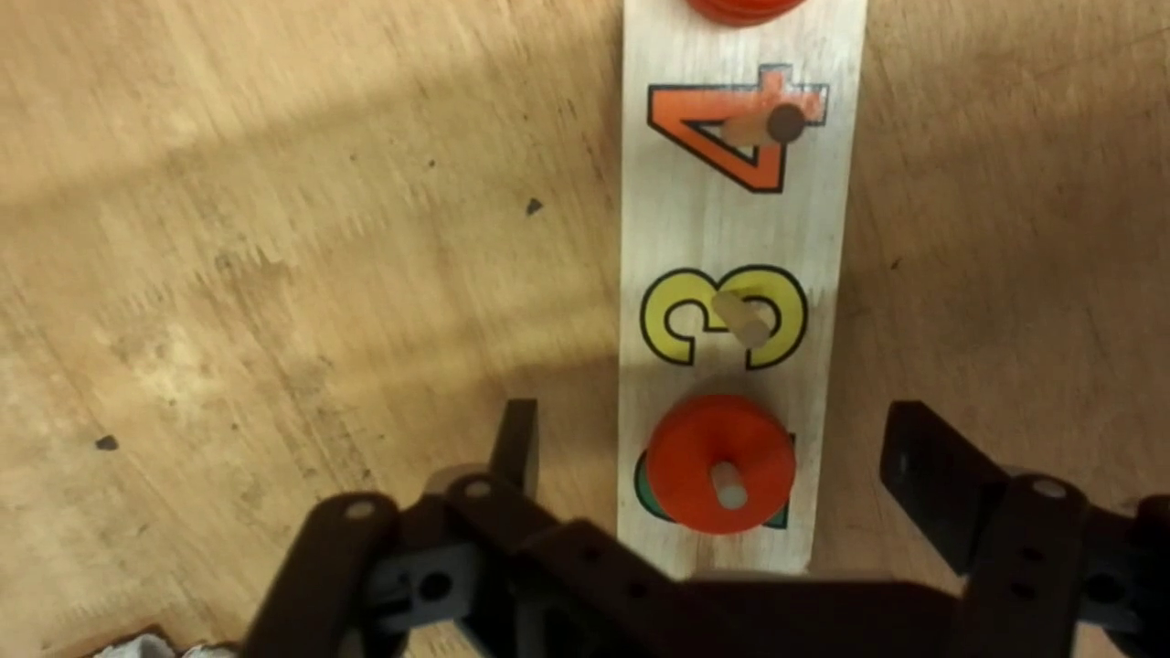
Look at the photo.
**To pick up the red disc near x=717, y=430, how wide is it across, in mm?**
37 millimeters

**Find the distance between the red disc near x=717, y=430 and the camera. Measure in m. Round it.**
0.17 meters

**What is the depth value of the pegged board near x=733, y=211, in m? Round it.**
0.17 meters

